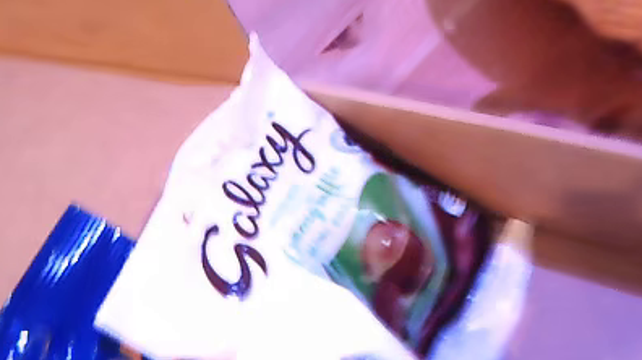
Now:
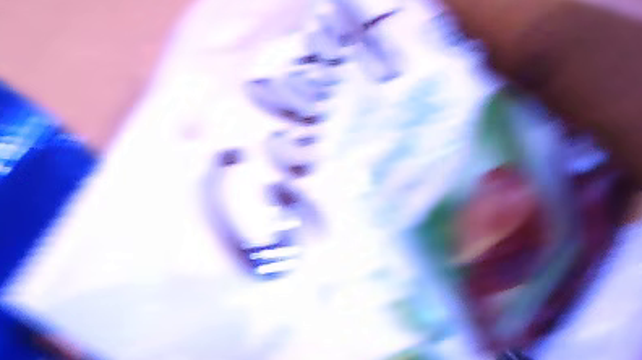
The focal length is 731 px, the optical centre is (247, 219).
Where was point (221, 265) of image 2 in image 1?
[212, 293]
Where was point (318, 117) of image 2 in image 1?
[264, 200]
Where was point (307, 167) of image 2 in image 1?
[257, 232]
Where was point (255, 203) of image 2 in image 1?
[229, 256]
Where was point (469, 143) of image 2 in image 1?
[360, 207]
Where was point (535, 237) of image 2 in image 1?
[419, 261]
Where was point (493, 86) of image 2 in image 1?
[376, 170]
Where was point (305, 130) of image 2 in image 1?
[255, 209]
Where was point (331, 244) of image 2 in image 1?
[276, 274]
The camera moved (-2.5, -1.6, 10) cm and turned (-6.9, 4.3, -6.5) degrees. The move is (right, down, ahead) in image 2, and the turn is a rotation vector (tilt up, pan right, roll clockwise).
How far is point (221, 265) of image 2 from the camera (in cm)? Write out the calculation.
Same point in image 1: (212, 293)
Lens distortion: small
With the camera's turn undone = (212, 293) rotated by (6.9, -4.3, 6.5) degrees = (154, 197)
Disparity in y = 197 − 265 = -68 px
Pixels from centre = 197 − 219 = -22 px
Depth = (focal length × move down − pixels from centre × move ahead) ÷ disparity = (731 × (-1.6) − (-22) × 10) ÷ (-68) = (-1169.6 − (-220)) ÷ (-68) = -949.6 ÷ (-68) = 14.0 cm
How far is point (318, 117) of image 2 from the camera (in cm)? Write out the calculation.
Same point in image 1: (264, 200)
Lens distortion: small
With the camera's turn undone = (264, 200) rotated by (6.9, -4.3, 6.5) degrees = (216, 110)
Disparity in x = 216 − 318 = -102 px
Pixels from centre = 216 − 247 = -31 px
Depth = (focal length × move right − pixels from centre × move ahead) ÷ disparity = (731 × (-2.5) − (-31) × 10) ÷ (-102) = (-1827.5 − (-310)) ÷ (-102) = -1517.5 ÷ (-102) = 14.9 cm
